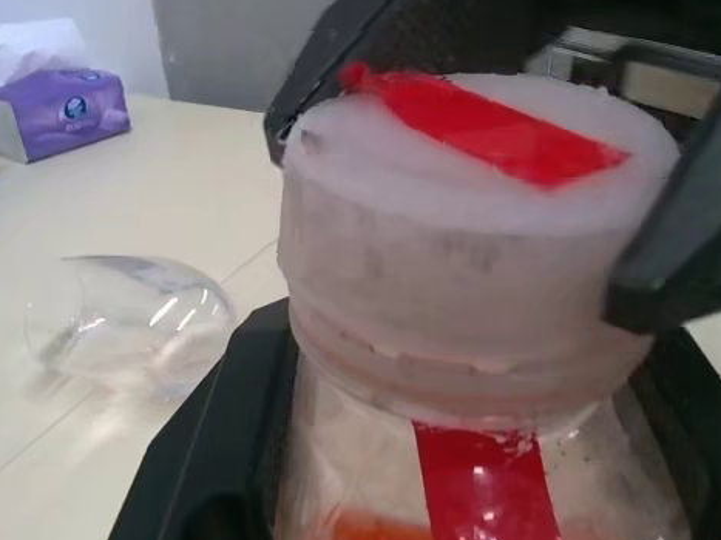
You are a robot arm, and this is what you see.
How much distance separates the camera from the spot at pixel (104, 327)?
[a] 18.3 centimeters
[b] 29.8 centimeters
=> b
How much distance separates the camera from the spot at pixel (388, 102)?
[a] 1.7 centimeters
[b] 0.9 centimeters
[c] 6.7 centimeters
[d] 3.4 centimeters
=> c
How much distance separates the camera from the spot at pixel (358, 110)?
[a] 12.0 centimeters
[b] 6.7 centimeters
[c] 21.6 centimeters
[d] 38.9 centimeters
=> b
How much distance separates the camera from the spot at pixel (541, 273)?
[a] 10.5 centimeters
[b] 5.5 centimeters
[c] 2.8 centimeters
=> b
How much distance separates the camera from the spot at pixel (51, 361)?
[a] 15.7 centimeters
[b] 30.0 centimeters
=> b
